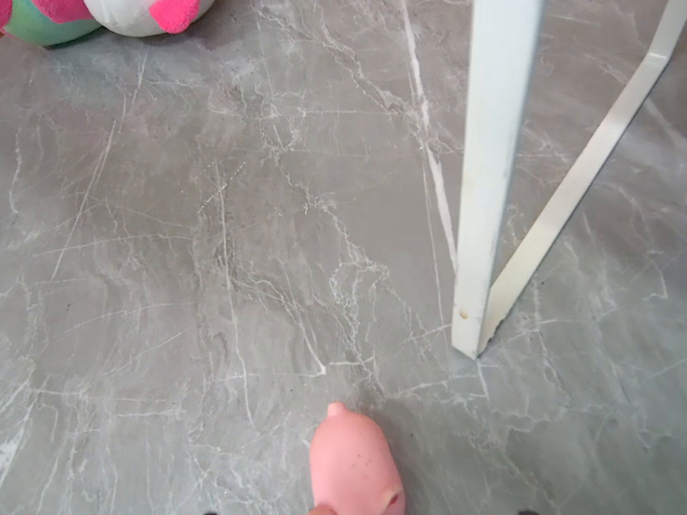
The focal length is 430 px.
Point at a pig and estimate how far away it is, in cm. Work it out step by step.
Position in the image: (354, 469)
Endpoints: (311, 482), (403, 485)
Span in the image = √((403 − 311)² + (485 − 482)²) = 92 px
Real span ≈ 3.2 cm
Distance = focal length × real span / span in the image = 430 × 3.2 / 92 = 15.0 cm
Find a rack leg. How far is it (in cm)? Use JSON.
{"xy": [488, 186], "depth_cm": 9.9}
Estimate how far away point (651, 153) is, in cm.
21.4
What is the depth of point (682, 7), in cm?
21.8
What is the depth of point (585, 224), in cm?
20.2
